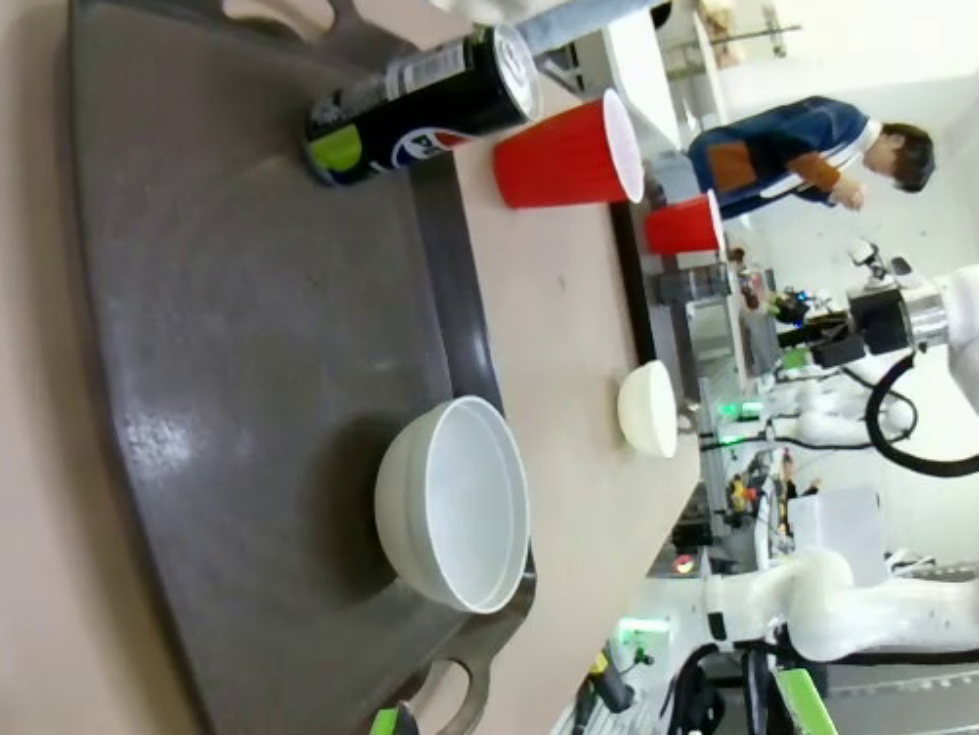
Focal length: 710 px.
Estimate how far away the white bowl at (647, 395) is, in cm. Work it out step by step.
Actual span: about 10.2 cm
Edge pixels: (647, 364), (647, 454)
Span in the image = 454 - 364 = 90 px
Depth = focal length * actual span / span in the image = 710 * 10.2 / 90 = 80.5 cm
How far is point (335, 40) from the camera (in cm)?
33.9
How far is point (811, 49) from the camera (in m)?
3.756
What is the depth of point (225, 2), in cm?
26.3
